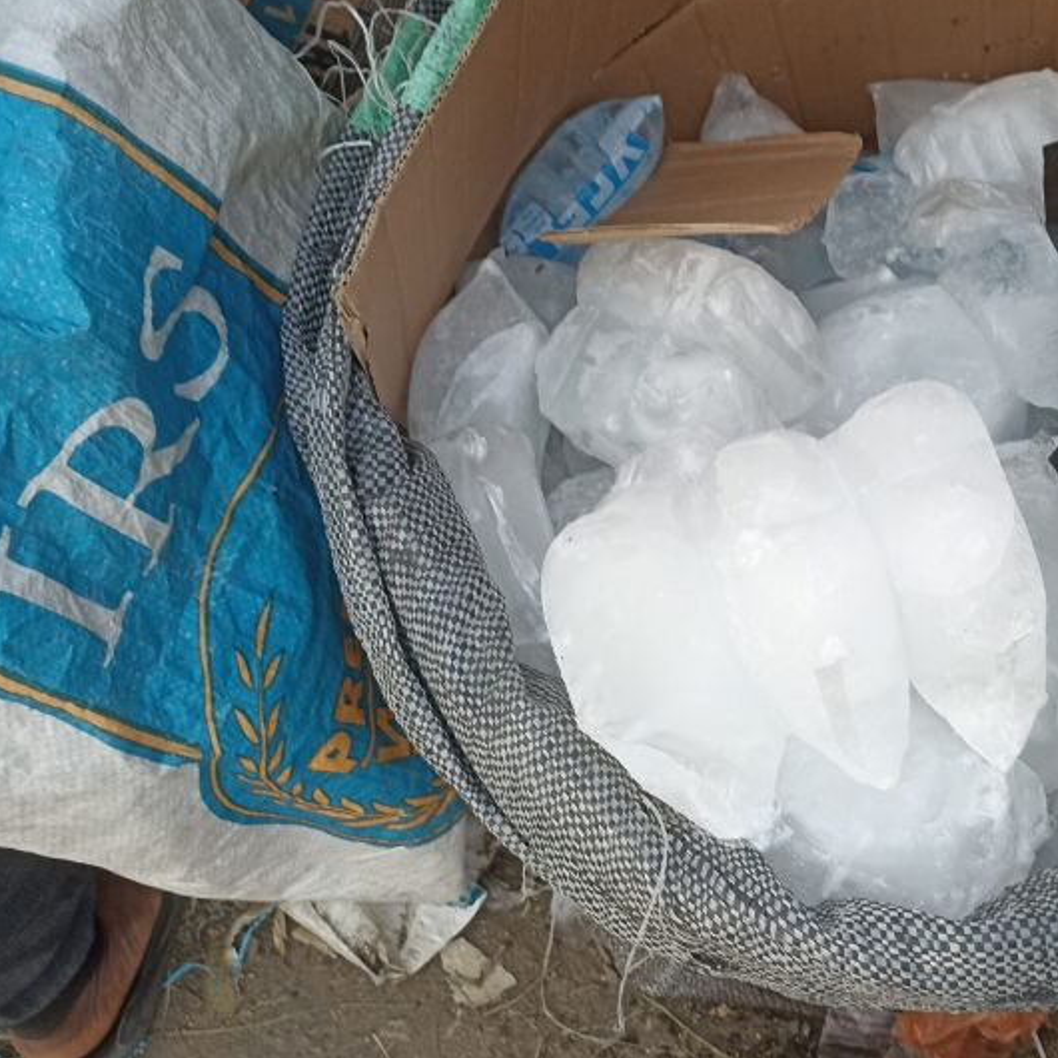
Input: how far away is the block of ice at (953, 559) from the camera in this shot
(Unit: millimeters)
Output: Roughly 942 millimeters.
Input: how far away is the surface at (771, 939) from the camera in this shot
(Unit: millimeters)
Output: Roughly 888 millimeters.
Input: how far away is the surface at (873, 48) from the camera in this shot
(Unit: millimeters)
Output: Roughly 1322 millimeters.
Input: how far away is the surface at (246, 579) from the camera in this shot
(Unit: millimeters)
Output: Roughly 1044 millimeters.
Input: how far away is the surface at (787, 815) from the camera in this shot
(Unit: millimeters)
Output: Roughly 974 millimeters.
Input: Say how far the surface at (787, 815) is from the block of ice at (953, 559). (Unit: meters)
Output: approx 0.155 meters
